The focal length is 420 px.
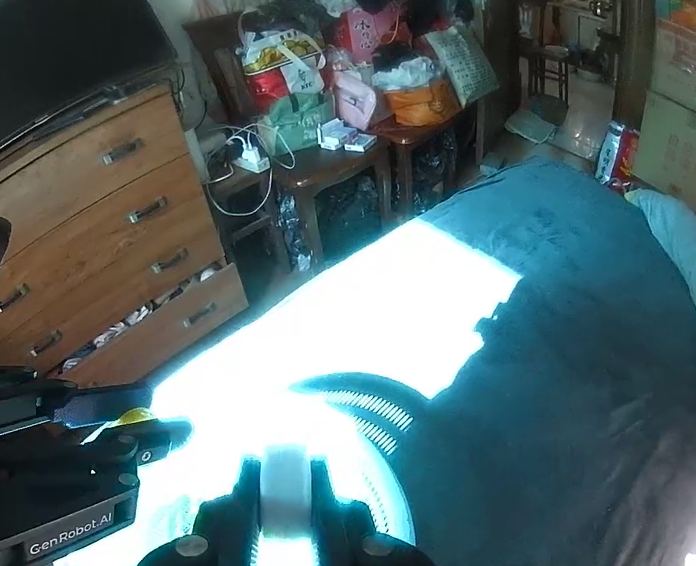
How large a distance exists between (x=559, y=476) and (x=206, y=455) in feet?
1.532

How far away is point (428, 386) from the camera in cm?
58.2

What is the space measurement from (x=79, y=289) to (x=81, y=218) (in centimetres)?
20.7

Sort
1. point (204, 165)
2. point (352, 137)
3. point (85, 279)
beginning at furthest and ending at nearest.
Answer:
point (352, 137), point (204, 165), point (85, 279)

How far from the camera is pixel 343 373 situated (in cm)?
60.7

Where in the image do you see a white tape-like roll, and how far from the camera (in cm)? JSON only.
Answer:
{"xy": [286, 488], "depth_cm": 9.6}

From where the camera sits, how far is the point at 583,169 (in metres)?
2.121

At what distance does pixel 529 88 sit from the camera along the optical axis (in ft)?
9.770

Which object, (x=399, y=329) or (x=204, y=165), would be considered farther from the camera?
(x=204, y=165)

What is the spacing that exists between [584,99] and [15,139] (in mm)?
3995

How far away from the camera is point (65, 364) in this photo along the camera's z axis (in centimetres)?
101.1

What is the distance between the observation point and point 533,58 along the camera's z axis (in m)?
2.954

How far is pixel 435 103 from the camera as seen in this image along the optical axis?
1.458 m

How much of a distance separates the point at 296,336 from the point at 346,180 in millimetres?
896

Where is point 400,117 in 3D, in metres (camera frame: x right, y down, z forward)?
(0.215, -0.636, 1.512)

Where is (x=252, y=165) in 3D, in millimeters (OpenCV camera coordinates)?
(-286, -375, 1251)

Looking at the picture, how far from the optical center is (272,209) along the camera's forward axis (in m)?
1.366

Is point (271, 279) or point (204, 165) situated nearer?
point (204, 165)
